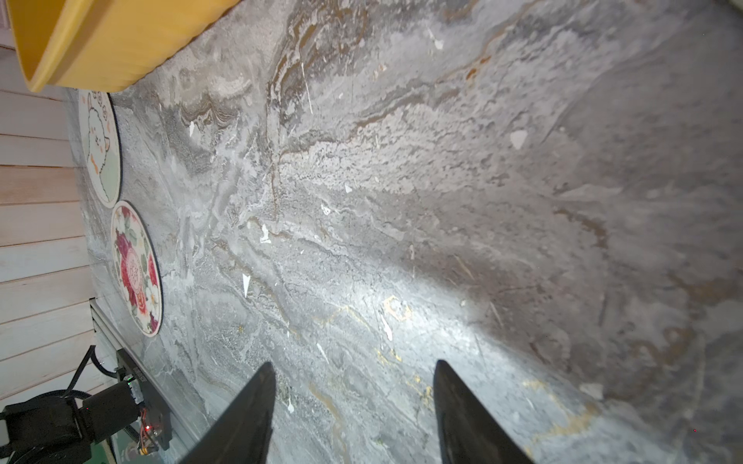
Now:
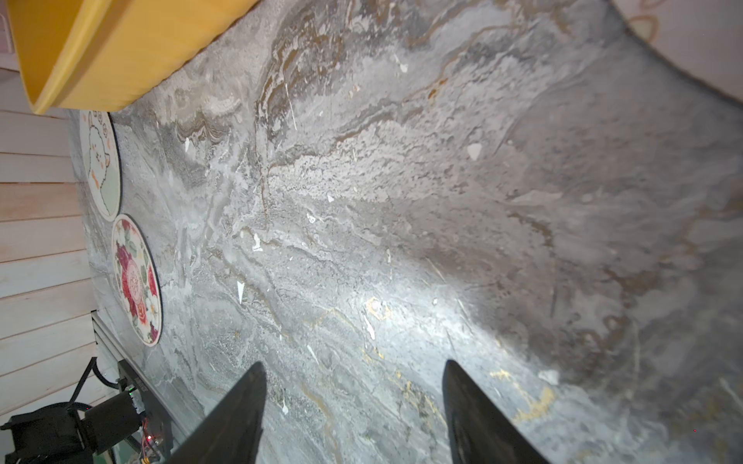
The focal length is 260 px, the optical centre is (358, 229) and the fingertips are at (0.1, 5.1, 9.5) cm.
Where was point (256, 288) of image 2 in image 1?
[263, 281]
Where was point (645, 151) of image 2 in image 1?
[731, 141]
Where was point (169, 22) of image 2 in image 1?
out of view
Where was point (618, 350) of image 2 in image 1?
[678, 365]
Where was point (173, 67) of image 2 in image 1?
[179, 44]
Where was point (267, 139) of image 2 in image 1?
[279, 123]
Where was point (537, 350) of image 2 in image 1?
[580, 360]
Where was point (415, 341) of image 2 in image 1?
[437, 344]
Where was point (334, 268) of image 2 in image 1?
[350, 263]
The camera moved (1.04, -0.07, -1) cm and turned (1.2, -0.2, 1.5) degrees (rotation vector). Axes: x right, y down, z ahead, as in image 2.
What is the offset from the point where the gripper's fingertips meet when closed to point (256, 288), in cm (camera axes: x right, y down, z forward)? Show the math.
In image 1: (263, 281)
Lens distortion: small
Corrected for the turn = (263, 281) rotated by (-1.2, 0.2, -1.5) degrees = (265, 289)
Parallax in x = 265 − 256 = 9 px, too small to triangulate
Depth by eye ≈ 20.5 cm
Right of the camera ≈ -8.0 cm
Down from the camera ≈ 4.3 cm
From the fingertips = (right, down, depth) − fingertips = (-8.0, 4.3, 20.5) − (0.1, 5.1, 9.5) = (-8.1, -0.8, 11.0) cm
Is that point where the fingertips would close? no
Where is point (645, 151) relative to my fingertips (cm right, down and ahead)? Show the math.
In image 1: (731, 141)
Lens distortion: small
Corrected for the turn = (731, 141) rotated by (-1.2, 0.2, -1.5) degrees = (729, 137)
Parallax in x = 729 − 645 = 84 px
Pixels from centre = 729 − 358 = 371 px
Depth = (focal length × move right − pixels from centre × move ahead) ÷ parallax = (260 × 1.04 − 371 × (-1)) ÷ 84 = (270.4 − (-371)) ÷ 84 = 641.4 ÷ 84 = 7.6 cm
Right of the camera ≈ 8.5 cm
Down from the camera ≈ -2.1 cm
From the fingertips = (right, down, depth) − fingertips = (8.5, -2.1, 7.6) − (0.1, 5.1, 9.5) = (8.4, -7.2, -1.9) cm
Is that point where the fingertips would close? no
